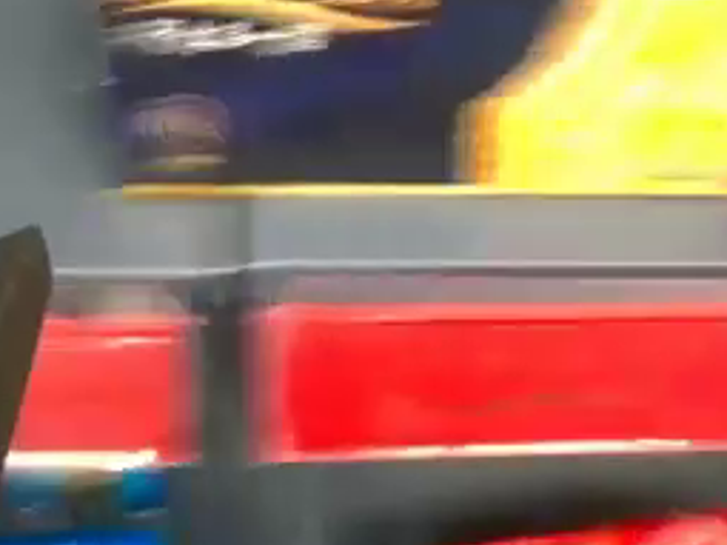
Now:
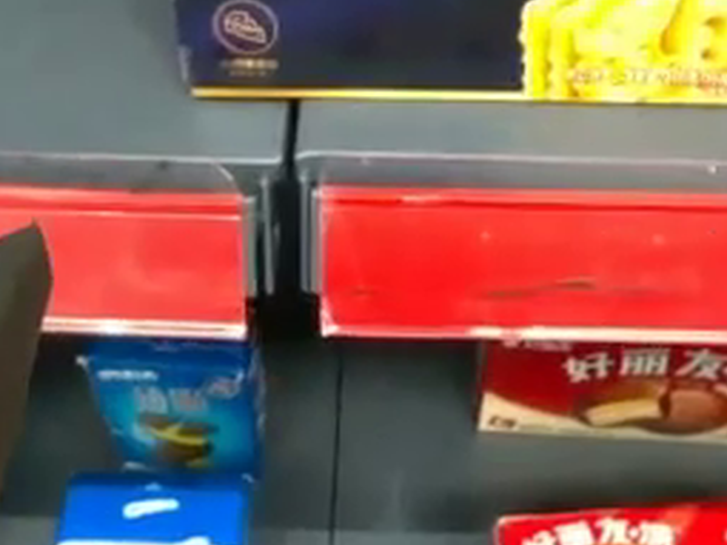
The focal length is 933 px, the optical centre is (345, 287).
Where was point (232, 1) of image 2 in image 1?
[177, 96]
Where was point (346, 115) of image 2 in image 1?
[293, 214]
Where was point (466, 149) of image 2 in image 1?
[434, 256]
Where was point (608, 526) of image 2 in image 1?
out of view
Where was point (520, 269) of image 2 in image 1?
[495, 386]
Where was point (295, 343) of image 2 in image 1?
hidden
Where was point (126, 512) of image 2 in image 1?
out of view
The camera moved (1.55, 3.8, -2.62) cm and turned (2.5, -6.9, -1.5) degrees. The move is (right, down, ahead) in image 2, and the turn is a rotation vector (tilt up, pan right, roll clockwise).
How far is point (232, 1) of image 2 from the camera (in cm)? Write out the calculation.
Match in image 1: (177, 96)
Lens distortion: small
Corrected for the turn = (177, 96) rotated by (-2.5, 6.9, 1.5) degrees = (296, 138)
Disparity in y = 138 - 1 = 137 px
Pixels from centre = 138 - 287 = -149 px
Depth = (focal length * move down - pixels from centre * move ahead) / disparity = (933 * 3.8 - (-149) * (-2.62)) / 137 = (3545.4 - 390.38) / 137 = 3155.02 / 137 = 23.0 cm
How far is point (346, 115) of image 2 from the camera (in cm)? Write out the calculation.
Match in image 1: (293, 214)
Lens distortion: small
Corrected for the turn = (293, 214) rotated by (-2.5, 6.9, 1.5) degrees = (407, 255)
Disparity in y = 255 - 115 = 140 px
Pixels from centre = 255 - 287 = -32 px
Depth = (focal length * move down - pixels from centre * move ahead) / disparity = (933 * 3.8 - (-32) * (-2.62)) / 140 = (3545.4 - 83.84) / 140 = 3461.56 / 140 = 24.7 cm
